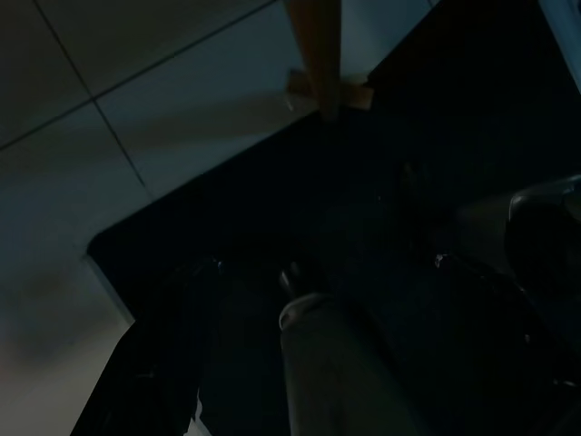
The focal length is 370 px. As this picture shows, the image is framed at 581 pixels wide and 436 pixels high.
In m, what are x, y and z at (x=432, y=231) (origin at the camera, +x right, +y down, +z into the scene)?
(0.233, 0.025, 0.624)

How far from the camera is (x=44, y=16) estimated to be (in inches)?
22.24

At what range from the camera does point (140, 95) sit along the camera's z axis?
584mm

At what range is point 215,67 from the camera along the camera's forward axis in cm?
59.1

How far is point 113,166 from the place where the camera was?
58.7cm

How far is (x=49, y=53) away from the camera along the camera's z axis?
569 mm

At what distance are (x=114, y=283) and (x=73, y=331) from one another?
10.3 centimetres

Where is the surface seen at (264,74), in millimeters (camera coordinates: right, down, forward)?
(-50, -230, 597)

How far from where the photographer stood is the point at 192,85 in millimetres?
590

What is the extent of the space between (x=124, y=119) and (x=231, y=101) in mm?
173

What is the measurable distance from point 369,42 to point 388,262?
1.202ft

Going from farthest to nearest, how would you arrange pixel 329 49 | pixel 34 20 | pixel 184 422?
pixel 34 20
pixel 329 49
pixel 184 422

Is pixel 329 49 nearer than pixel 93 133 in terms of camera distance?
Yes

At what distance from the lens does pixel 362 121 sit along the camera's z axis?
23.90 inches

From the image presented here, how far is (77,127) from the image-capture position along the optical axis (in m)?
0.58

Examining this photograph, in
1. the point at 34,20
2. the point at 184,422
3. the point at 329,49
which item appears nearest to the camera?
the point at 184,422

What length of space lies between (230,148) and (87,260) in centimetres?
29.2

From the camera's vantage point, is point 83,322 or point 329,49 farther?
point 83,322

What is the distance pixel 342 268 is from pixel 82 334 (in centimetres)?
44.1

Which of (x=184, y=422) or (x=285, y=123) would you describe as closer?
(x=184, y=422)

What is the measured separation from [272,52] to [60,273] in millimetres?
495

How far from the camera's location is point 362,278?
2.044 feet

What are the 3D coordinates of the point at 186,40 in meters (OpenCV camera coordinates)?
(-0.174, -0.281, 0.583)
